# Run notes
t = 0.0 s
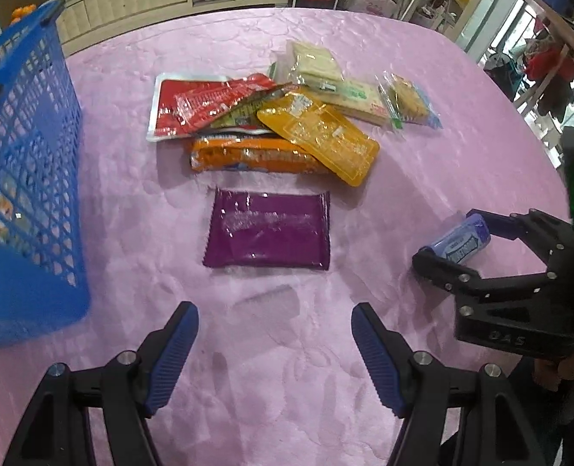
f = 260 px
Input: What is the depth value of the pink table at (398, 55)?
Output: roughly 30.9 centimetres
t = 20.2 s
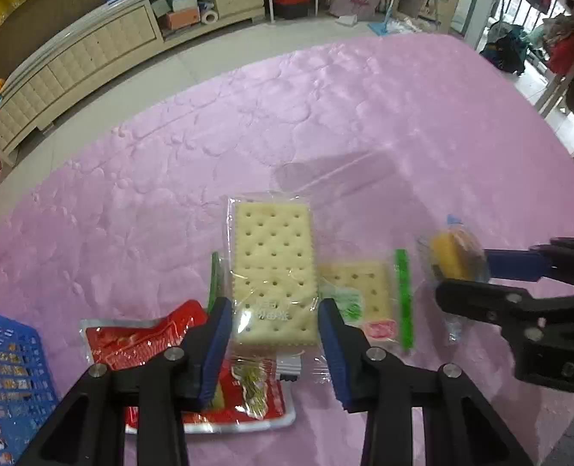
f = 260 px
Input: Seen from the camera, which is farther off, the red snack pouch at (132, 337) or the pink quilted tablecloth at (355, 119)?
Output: the pink quilted tablecloth
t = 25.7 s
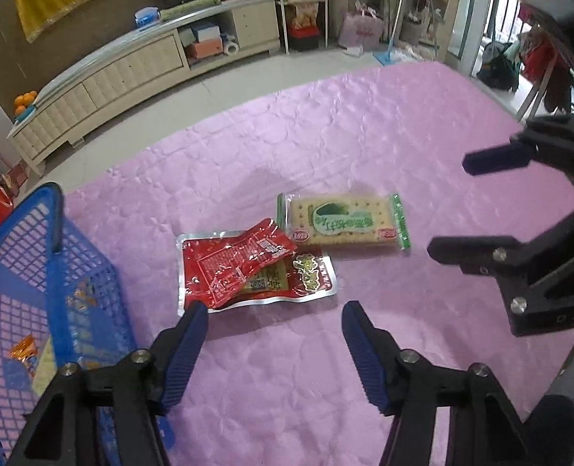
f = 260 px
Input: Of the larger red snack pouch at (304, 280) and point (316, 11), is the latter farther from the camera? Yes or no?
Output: yes
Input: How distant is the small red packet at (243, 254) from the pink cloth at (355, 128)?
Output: roughly 23.0 centimetres
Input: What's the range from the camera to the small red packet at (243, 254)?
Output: roughly 22.5 centimetres
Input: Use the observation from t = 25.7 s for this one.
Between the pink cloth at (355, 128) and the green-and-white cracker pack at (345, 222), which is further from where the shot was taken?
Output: the pink cloth
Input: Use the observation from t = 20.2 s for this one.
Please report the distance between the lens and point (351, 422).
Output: roughly 12.9 centimetres
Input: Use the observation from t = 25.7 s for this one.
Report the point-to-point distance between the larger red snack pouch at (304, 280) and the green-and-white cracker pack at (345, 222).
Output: roughly 6.5 centimetres
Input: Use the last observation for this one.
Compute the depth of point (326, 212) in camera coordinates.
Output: roughly 24.5 centimetres
